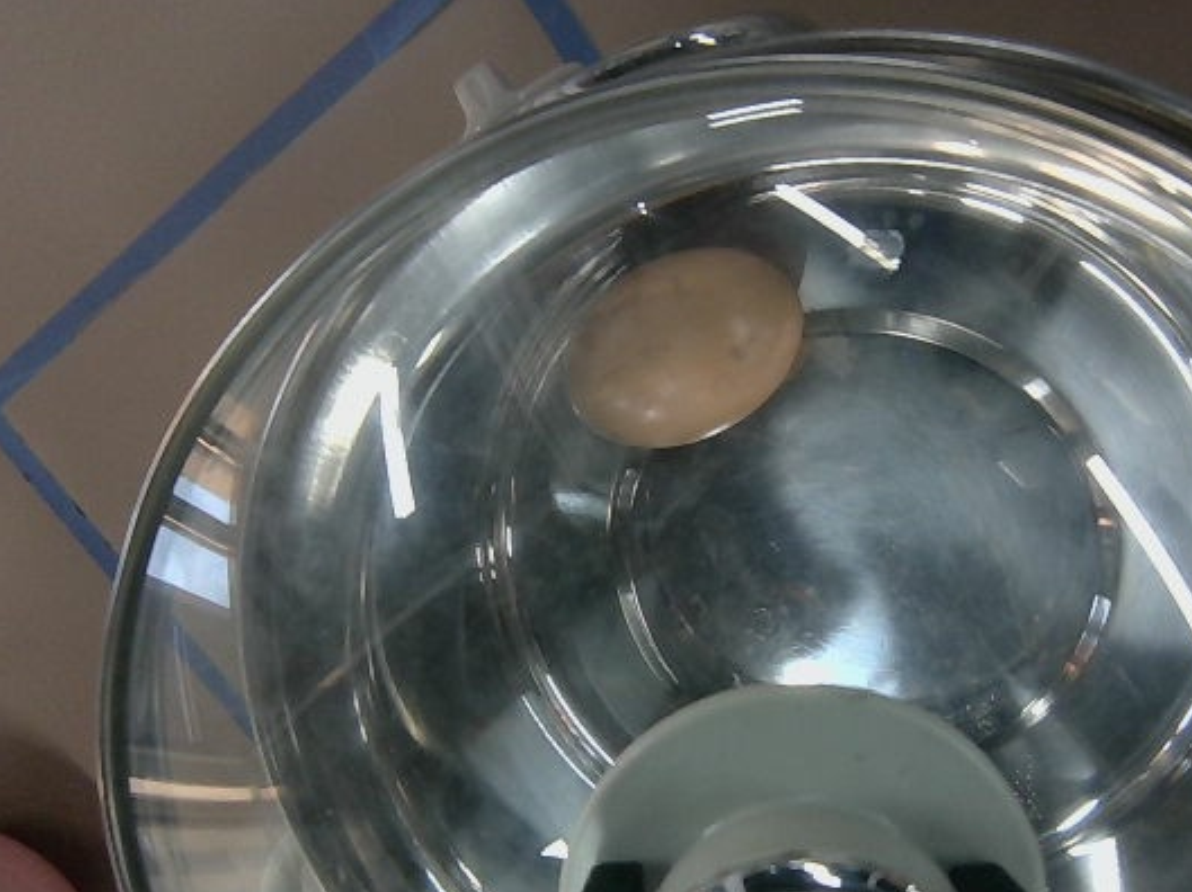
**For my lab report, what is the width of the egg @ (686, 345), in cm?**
~5.8 centimeters

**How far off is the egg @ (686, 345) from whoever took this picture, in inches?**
~9.2 inches

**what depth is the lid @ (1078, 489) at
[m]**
~0.267 meters

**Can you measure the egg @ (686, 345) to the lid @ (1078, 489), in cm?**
~10.9 centimeters

